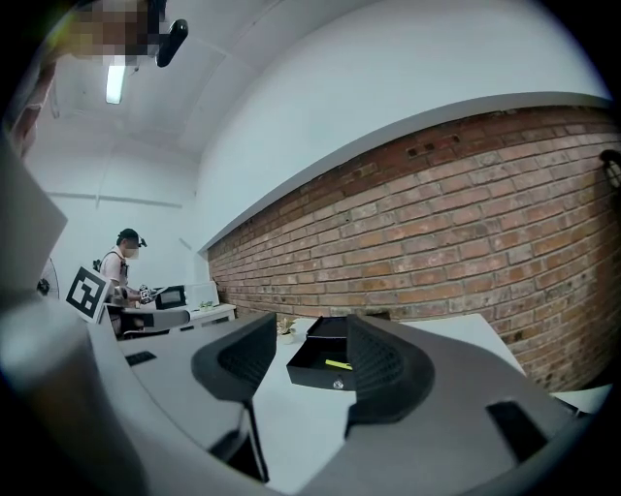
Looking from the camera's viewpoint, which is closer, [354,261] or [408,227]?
[408,227]

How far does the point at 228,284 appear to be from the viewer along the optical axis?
1329 millimetres

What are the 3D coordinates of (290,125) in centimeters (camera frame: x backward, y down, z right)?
(-64.3, -64.1, -11.5)

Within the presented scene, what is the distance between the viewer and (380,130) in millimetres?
398

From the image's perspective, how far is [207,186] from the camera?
149.0 centimetres

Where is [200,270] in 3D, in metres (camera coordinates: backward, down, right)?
(-1.690, 0.344, -1.525)

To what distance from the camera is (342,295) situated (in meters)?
0.618

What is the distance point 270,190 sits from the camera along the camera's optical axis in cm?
71.4

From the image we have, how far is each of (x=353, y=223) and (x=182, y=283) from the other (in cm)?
211.0

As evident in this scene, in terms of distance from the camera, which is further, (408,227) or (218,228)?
(218,228)

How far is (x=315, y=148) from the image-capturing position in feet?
1.789

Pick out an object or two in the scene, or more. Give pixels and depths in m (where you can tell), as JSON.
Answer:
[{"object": "person", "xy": [122, 271]}, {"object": "thin yellow strip", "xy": [339, 364], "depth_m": 0.302}]

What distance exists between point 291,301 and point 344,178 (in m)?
0.704

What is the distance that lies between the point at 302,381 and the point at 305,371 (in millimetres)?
39

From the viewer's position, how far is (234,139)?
1.093 meters

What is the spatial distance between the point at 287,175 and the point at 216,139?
1.804m

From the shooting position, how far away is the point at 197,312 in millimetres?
998

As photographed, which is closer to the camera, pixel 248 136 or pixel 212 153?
pixel 248 136
